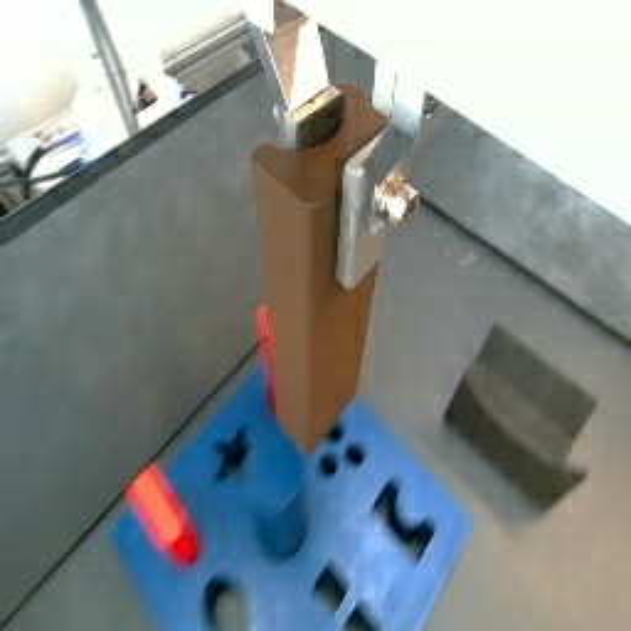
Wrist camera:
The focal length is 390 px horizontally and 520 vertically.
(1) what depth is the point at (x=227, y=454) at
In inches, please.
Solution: 15.0 in
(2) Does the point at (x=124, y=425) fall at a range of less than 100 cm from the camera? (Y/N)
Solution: Y
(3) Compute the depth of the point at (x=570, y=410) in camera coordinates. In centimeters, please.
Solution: 42.1 cm
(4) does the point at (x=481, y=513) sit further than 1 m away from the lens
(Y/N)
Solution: N
